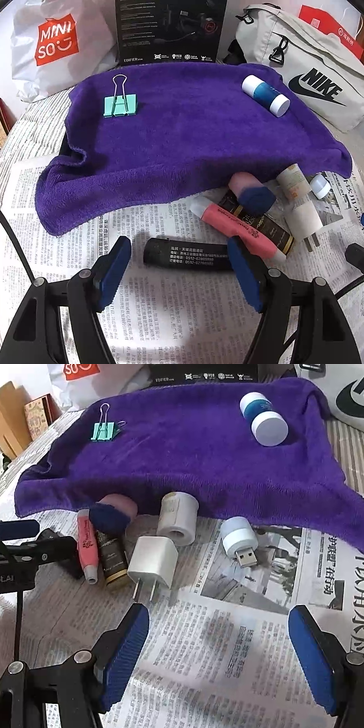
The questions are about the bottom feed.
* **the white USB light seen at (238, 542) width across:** 2.4 centimetres
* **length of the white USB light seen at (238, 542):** 3.6 centimetres
